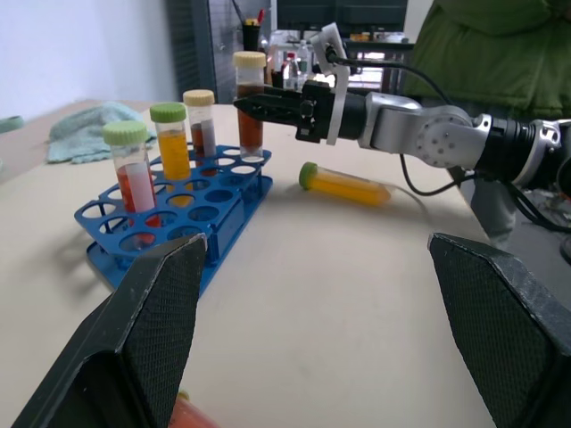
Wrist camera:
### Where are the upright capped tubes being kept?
The upright capped tubes are standing in the blue rack on the table.

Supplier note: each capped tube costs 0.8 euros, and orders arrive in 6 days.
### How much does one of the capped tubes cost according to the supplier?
0.8 euros

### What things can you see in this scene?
There is a blue rack, several capped tubes of coloured contents, a light blue-grey cloth, a robot arm with cables, a table and some green fabric.

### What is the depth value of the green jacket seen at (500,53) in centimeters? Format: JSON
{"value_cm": 85.5}

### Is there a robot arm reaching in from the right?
Yes, a grey and black robot arm reaches in from the right.

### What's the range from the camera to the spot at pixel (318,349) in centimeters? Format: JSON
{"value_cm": 23.8}

